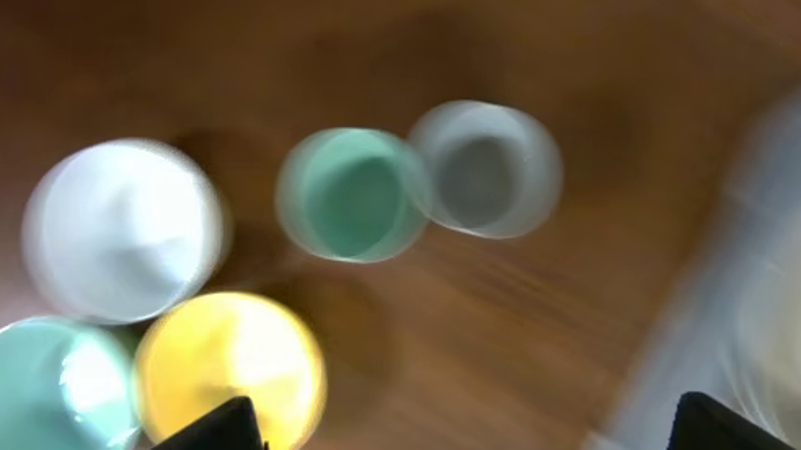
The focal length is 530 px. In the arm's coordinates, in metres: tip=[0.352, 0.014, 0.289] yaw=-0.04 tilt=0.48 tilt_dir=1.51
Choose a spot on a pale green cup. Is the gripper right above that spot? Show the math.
Pale green cup: pixel (353, 188)
Where the gripper would land: (467, 291)
Offset right in the picture ≈ -0.085 m
Offset up in the picture ≈ 0.076 m
Picture right, in the arm's axes = (cos(yaw), sin(yaw)) = (cos(-0.04), sin(-0.04)) = (0.999, -0.040)
Picture up, in the arm's axes = (-sin(yaw), cos(yaw)) = (0.040, 0.999)
Move = offset right × picture right + offset up × picture up = -0.085 × (0.999, -0.040) + 0.076 × (0.040, 0.999) = (-0.082, 0.079) m
Goal = tip + move = (0.352, 0.014) + (-0.082, 0.079) = (0.270, 0.093) m
Distance to move = √((-0.082)² + 0.079²) = 0.114 m
Lined up (within 0.02 m)? 0.114 ≥ 0.02, so no
